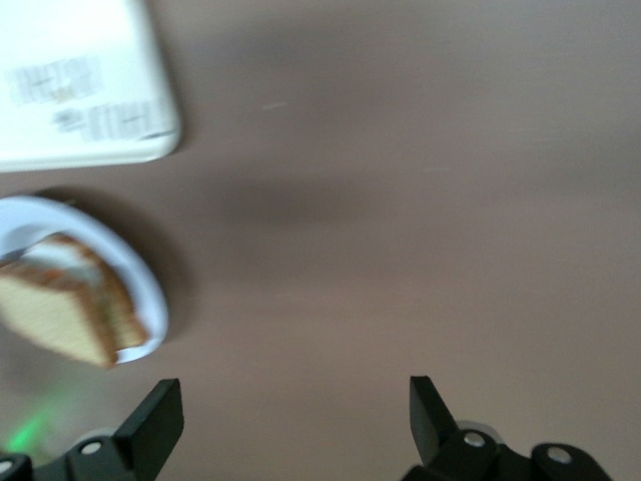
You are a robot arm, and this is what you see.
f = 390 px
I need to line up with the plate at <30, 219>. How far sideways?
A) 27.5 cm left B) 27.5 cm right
A

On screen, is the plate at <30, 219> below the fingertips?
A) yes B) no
B

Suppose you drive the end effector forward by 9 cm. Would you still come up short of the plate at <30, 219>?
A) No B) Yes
B

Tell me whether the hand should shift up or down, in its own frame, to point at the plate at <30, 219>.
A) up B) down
A

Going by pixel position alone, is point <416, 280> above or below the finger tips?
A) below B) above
B

